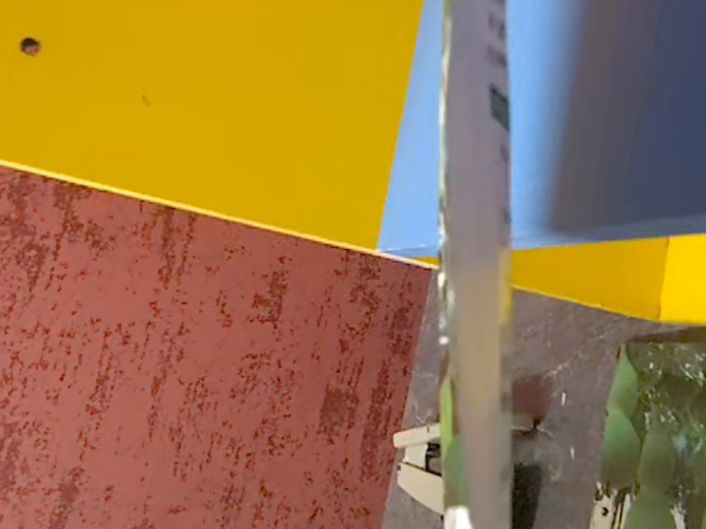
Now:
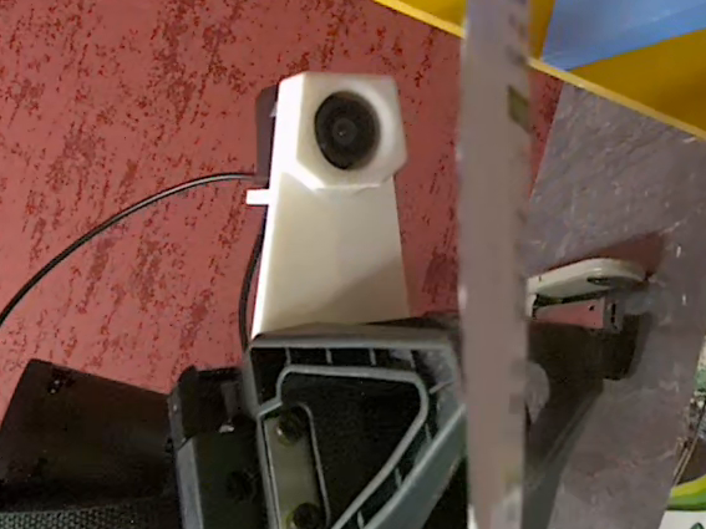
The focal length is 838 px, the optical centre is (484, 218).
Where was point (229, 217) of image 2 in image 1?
[97, 389]
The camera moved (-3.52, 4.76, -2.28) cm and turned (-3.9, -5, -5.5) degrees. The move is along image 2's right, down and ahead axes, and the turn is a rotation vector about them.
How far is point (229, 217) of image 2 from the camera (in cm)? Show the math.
Same point in image 1: (97, 389)
Lens distortion: small, but non-square pixels can throw off triangulation
Depth ≈ 68.2 cm
